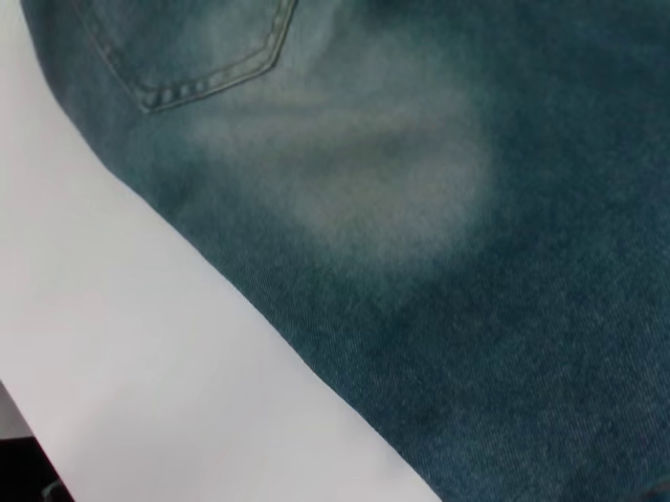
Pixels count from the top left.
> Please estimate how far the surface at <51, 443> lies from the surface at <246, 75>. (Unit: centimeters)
Roughly 19 centimeters.
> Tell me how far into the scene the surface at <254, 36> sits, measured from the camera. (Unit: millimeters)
Roughly 279 millimeters.
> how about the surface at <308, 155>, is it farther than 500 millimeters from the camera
No.
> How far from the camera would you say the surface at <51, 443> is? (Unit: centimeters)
Roughly 30 centimeters.
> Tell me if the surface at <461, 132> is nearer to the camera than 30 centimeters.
Yes.
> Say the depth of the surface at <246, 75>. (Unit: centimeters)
Roughly 28 centimeters.
